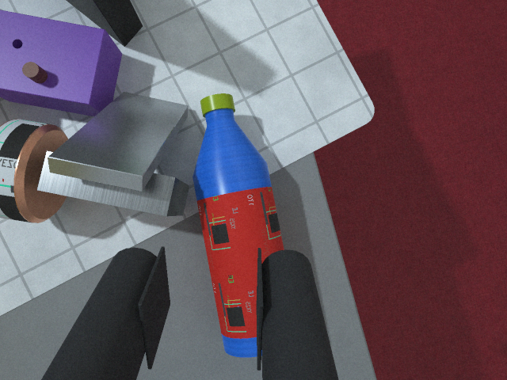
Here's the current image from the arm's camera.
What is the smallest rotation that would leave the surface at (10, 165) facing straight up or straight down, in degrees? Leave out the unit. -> 2
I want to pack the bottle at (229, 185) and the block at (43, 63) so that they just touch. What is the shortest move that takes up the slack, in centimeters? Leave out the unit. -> 9.1
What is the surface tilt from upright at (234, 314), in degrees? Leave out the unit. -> 57
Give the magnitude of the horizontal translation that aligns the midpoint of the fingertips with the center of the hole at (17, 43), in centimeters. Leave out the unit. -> 24.4
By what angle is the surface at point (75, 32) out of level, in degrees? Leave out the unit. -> 0
